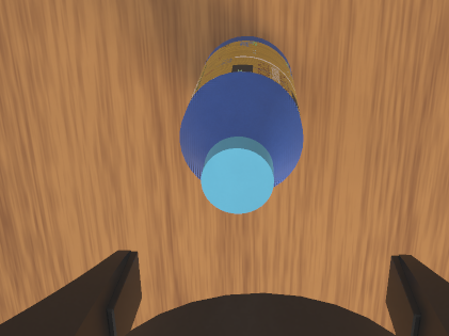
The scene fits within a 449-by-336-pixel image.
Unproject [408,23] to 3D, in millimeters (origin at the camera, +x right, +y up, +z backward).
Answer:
(117, 93, -338)

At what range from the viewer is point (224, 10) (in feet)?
1.125

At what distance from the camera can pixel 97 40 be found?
35.7 cm

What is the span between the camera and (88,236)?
420 millimetres

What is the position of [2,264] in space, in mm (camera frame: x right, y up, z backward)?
(-173, -76, -436)

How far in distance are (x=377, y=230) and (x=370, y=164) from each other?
56mm

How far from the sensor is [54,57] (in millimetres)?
363

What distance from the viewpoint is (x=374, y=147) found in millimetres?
375

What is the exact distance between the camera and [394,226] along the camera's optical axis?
400 mm

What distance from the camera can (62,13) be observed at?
351 mm

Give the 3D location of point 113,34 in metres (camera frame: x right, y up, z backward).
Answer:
(-0.071, 0.086, -0.354)

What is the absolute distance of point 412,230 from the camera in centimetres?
40.0

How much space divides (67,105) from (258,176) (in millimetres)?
202

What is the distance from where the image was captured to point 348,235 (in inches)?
15.95
